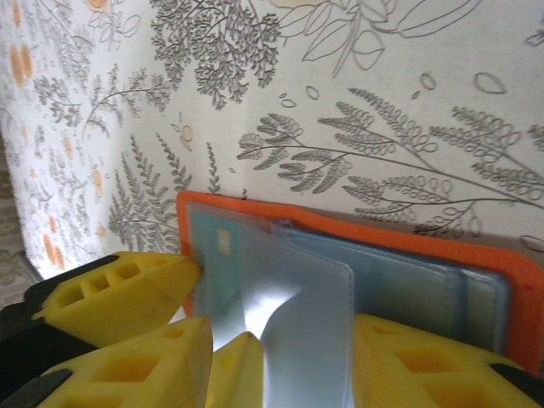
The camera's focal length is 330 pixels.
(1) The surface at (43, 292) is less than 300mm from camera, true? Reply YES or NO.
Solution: YES.
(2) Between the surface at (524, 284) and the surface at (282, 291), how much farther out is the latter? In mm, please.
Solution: About 50mm.
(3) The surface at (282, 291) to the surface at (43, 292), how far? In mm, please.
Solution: I'd say 104mm.
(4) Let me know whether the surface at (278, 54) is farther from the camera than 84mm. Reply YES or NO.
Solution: YES.
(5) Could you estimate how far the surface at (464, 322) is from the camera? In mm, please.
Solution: That's 82mm.
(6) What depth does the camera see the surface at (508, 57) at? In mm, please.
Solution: Around 69mm.
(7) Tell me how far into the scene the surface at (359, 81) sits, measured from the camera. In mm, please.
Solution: 92mm from the camera.
